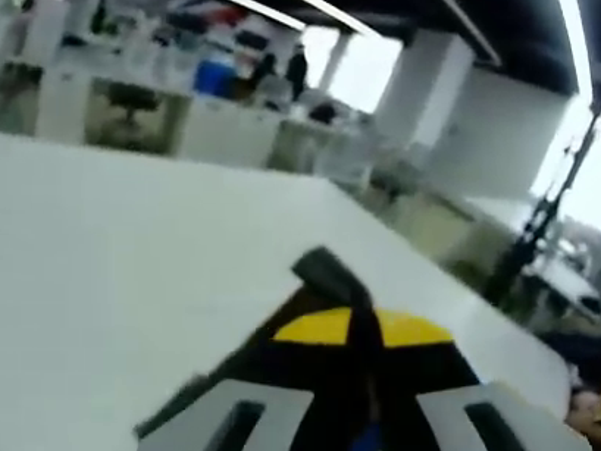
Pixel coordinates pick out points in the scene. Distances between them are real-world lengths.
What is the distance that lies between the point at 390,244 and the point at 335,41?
609.4 cm

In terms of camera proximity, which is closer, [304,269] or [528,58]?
[304,269]

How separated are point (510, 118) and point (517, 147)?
0.519 m

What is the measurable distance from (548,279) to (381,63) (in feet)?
17.666

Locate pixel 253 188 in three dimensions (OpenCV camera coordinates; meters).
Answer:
(-0.149, -0.112, 0.974)

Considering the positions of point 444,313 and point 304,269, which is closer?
point 304,269

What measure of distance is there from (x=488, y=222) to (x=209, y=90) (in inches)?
92.47

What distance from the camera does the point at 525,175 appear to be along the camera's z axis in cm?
386.3

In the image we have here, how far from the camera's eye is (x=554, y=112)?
339.7 centimetres

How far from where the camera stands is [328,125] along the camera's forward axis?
2801 mm

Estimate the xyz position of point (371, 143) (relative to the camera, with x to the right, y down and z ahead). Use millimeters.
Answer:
(602, -708, 2580)

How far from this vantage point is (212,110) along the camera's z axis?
216.1 centimetres

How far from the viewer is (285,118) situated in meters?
2.518

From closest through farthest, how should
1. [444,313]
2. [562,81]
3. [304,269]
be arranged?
[304,269] < [444,313] < [562,81]

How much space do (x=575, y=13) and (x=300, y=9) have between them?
5649 mm

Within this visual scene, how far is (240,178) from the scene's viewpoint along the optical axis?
1002 millimetres

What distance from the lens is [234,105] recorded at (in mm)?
2217

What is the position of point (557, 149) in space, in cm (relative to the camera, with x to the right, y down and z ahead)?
(384.8, -103.8, 343.9)

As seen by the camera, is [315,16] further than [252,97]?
Yes

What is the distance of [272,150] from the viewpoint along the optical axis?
2.661 m

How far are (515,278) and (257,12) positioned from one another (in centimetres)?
691.3

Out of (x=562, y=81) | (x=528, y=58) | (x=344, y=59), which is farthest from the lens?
(x=344, y=59)

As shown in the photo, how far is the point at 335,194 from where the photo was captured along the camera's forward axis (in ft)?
3.930
